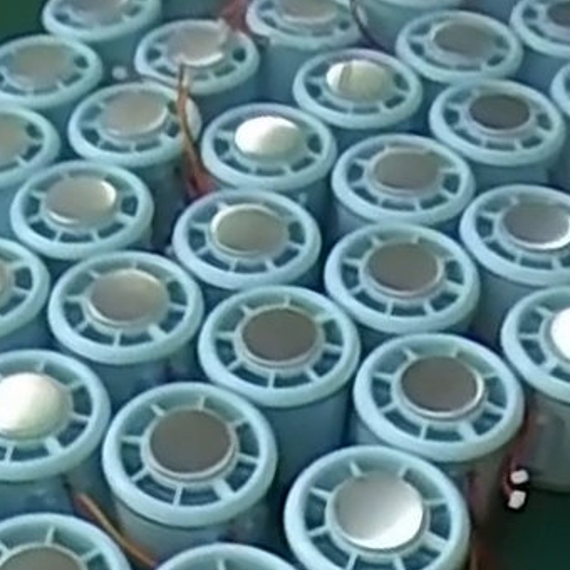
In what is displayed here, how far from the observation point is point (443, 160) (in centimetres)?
52.6

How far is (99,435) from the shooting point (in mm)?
413

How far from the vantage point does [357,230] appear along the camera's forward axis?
49.9 centimetres

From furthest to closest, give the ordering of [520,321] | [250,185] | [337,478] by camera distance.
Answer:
[250,185]
[520,321]
[337,478]

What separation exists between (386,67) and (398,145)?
0.206ft

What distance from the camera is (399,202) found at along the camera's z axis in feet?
1.655

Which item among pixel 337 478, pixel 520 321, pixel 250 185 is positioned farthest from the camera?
pixel 250 185

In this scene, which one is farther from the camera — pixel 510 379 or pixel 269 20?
pixel 269 20

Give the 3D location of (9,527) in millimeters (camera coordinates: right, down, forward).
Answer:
(-87, 76, 381)

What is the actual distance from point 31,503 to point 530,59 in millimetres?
320

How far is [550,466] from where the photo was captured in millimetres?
465

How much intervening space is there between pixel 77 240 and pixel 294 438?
125mm

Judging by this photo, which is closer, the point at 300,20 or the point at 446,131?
the point at 446,131

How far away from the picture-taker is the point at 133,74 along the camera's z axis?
55.6 centimetres

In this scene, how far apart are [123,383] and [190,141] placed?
0.414 ft

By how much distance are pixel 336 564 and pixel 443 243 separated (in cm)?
15.5

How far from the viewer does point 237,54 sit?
0.577 metres

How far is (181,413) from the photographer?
1.359 feet

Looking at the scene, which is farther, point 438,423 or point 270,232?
point 270,232

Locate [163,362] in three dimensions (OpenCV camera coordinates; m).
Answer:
(-0.044, 0.029, 0.450)

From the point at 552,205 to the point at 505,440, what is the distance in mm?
126

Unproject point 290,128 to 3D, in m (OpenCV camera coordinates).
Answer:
(0.002, -0.067, 0.536)

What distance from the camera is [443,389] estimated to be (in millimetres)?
436
